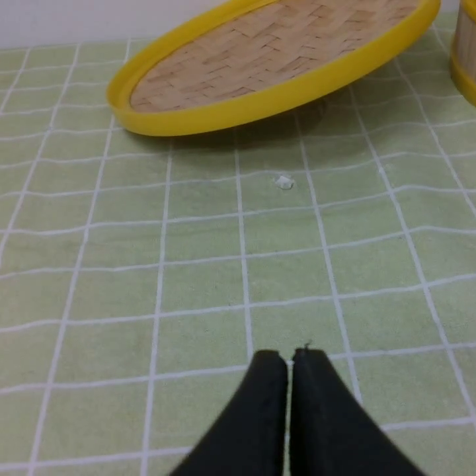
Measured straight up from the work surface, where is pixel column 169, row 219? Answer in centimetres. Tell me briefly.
Pixel column 169, row 219 is 0.0 cm above the work surface.
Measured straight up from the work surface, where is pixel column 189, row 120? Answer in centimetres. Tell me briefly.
Relative to the work surface, the height of pixel column 189, row 120 is 4.7 cm.
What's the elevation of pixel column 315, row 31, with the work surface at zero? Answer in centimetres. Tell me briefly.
Measured up from the work surface, pixel column 315, row 31 is at 3.0 cm.
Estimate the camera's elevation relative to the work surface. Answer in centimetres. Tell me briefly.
The camera is 23.5 cm above the work surface.
